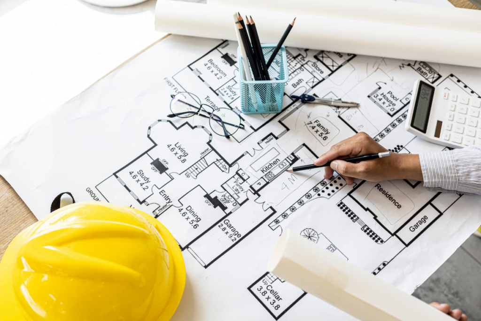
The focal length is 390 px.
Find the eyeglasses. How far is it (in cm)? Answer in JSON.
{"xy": [215, 116], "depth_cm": 63.3}
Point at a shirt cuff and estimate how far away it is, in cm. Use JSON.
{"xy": [439, 171], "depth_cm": 58.4}
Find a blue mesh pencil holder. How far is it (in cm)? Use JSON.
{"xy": [265, 88], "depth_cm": 58.2}
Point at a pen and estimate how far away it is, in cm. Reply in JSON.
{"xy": [345, 160], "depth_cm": 58.9}
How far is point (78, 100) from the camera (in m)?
0.629
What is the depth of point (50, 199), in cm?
57.9
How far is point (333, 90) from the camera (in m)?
0.652
